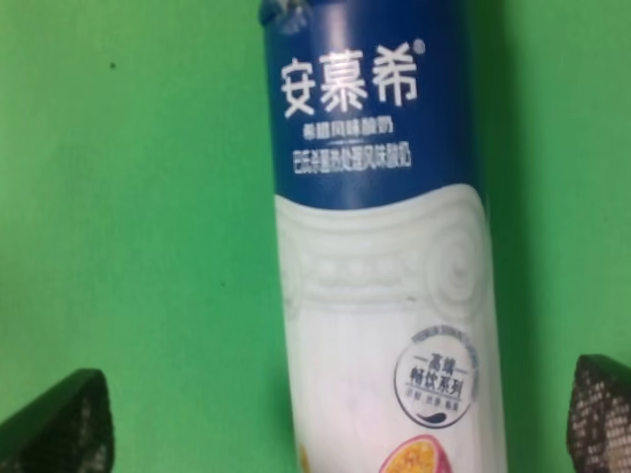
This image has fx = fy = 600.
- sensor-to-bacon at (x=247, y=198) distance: not in the image
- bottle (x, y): (x=380, y=297)
